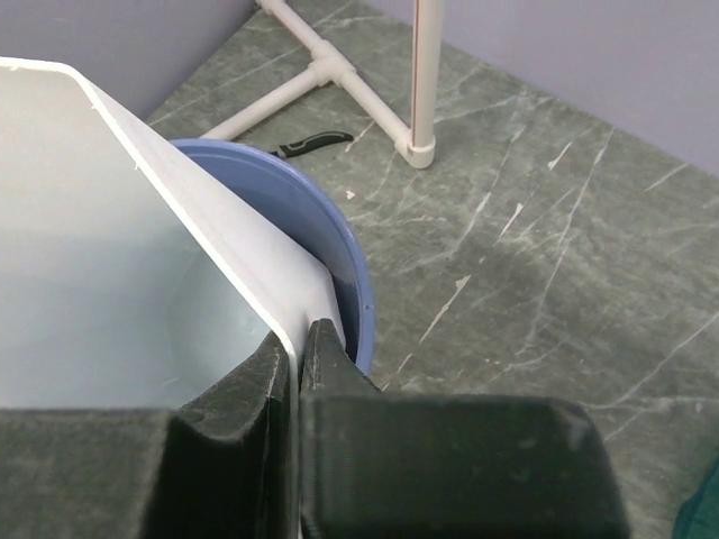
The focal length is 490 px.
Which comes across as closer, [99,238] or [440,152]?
[99,238]

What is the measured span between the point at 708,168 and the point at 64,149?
68.0 cm

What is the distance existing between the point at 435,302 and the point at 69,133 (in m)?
0.46

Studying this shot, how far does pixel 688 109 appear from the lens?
0.56 metres

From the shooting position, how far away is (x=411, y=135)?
0.57 metres

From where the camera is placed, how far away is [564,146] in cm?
62.7

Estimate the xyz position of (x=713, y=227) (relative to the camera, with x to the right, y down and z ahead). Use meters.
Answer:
(0.401, -0.048, 0.578)

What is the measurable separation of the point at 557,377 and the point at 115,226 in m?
0.47

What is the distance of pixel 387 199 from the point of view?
2.027ft

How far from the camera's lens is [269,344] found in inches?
4.54

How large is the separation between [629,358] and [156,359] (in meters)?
0.48

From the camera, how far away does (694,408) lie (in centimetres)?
51.3

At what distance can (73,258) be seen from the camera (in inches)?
8.69

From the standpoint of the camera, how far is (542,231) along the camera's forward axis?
1.934ft

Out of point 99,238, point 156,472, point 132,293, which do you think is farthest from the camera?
point 132,293

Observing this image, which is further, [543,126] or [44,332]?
[543,126]

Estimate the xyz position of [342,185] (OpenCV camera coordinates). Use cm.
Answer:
(-2.4, -10.8, 62.9)
